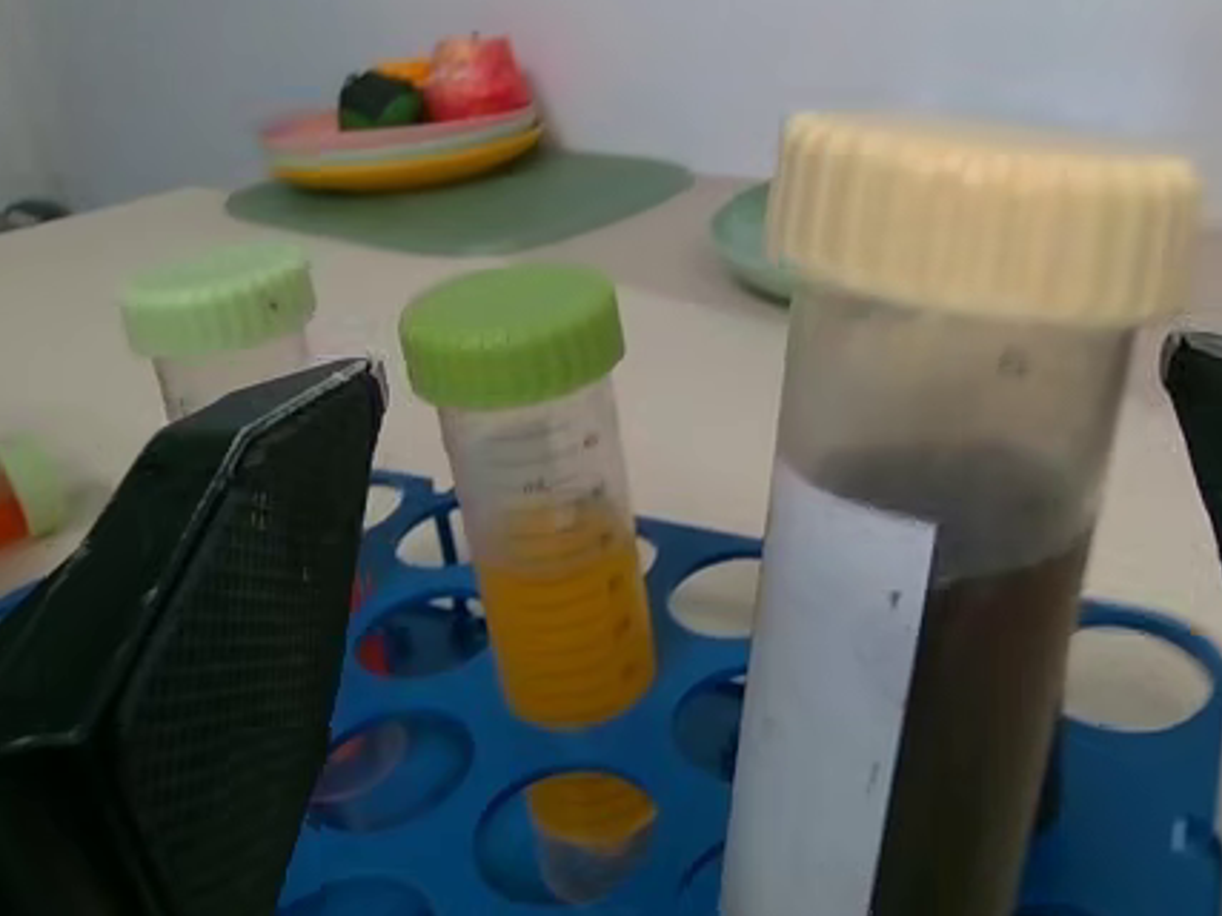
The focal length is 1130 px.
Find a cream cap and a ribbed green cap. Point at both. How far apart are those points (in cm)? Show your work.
Cream cap: pixel (957, 216), depth ≈ 8.5 cm
Ribbed green cap: pixel (510, 336), depth ≈ 16.6 cm
Difference across the image ≈ 4.7 cm
Depth difference = 16.6 − 8.5 = 8.1 cm
Total distance = √(difference across the image² + depth difference²) = √(4.7² + 8.1²) = 9.4 cm
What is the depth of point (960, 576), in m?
0.092
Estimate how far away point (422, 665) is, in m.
0.219
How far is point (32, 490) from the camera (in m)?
0.356
